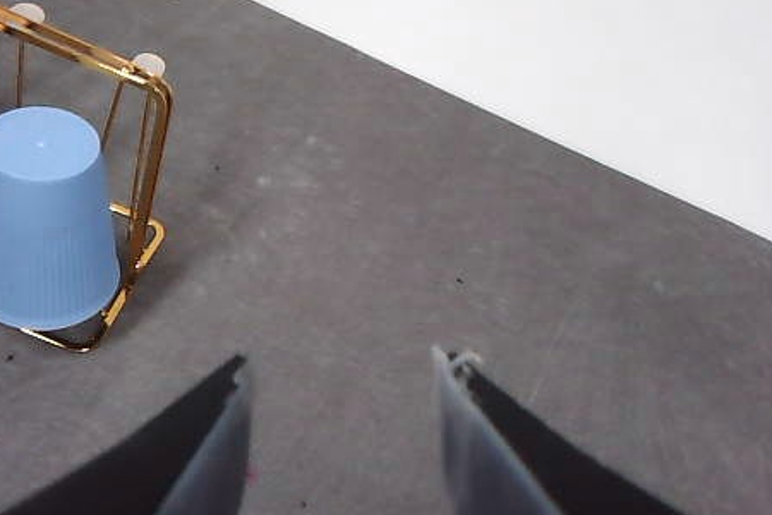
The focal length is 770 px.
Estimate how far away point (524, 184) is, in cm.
78.0
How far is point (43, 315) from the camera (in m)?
0.429
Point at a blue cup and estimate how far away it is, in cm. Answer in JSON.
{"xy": [45, 268], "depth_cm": 40.8}
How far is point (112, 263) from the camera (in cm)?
44.4
